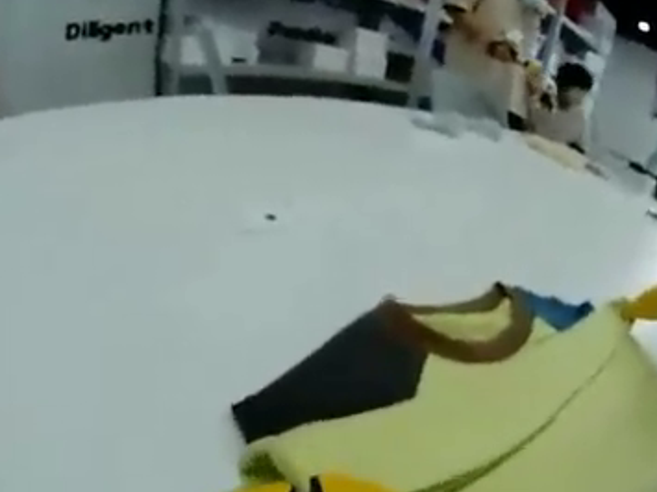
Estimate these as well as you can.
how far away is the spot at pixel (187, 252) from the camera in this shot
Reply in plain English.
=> 0.28m, roughly.
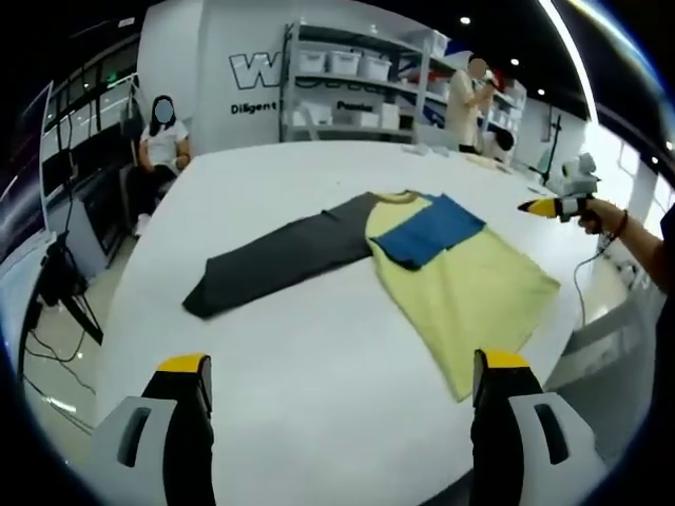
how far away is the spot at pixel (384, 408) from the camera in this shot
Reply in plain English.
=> 0.16m, roughly.
